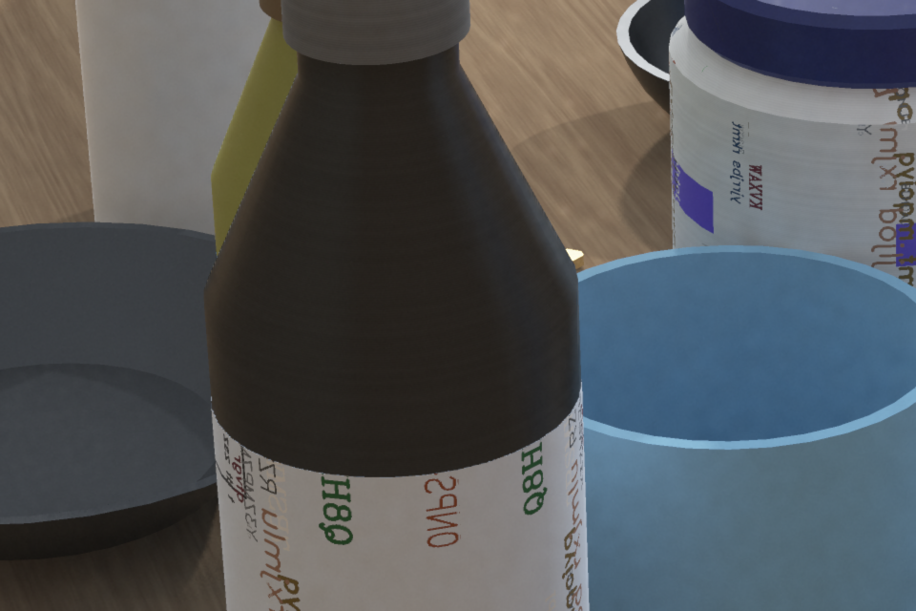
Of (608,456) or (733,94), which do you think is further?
(733,94)

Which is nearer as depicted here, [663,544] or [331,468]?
[331,468]

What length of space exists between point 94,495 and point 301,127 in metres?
0.249

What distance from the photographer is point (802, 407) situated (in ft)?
2.639

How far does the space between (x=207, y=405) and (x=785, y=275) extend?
0.589ft

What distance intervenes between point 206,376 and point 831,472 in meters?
0.239

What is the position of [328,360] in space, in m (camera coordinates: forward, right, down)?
(0.652, -0.020, 0.009)

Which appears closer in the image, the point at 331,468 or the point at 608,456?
the point at 331,468

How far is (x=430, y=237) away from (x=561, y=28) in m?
0.479

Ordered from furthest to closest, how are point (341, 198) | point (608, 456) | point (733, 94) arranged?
point (733, 94) > point (608, 456) > point (341, 198)

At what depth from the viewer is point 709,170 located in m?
0.802

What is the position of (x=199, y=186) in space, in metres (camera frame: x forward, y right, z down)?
(0.976, -0.061, -0.028)

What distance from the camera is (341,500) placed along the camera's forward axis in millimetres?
662

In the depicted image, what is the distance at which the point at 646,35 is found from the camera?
3.488 feet

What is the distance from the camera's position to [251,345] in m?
0.659

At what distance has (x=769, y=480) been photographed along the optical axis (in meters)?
0.725

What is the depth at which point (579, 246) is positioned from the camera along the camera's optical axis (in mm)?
1000

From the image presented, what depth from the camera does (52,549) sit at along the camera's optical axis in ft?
2.842

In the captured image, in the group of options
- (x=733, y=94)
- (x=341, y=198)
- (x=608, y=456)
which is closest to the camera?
(x=341, y=198)

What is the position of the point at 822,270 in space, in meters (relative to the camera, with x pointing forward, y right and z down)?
(0.789, 0.070, -0.007)

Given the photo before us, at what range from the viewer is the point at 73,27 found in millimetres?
1139

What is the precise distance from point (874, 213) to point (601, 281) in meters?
0.054

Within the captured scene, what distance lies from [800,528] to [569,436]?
0.233ft
